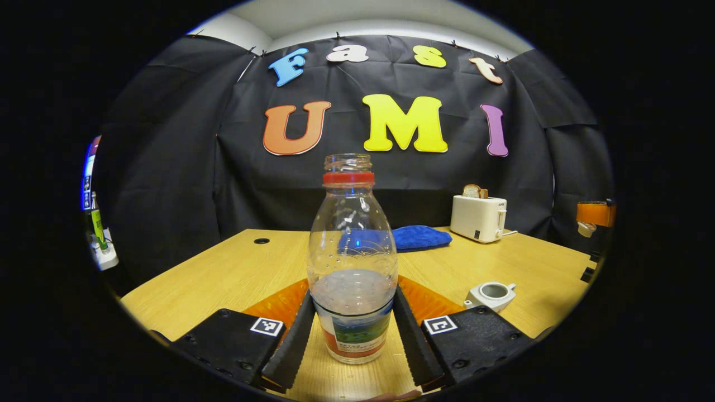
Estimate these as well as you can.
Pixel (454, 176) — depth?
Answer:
Roughly 59.9 cm from the viewpoint.
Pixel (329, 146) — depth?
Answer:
Roughly 60.5 cm from the viewpoint.
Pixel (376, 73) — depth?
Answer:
Roughly 58.1 cm from the viewpoint.
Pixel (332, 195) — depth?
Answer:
Roughly 9.4 cm from the viewpoint.
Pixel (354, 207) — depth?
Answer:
Roughly 9.1 cm from the viewpoint.
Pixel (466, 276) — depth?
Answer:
Roughly 27.3 cm from the viewpoint.
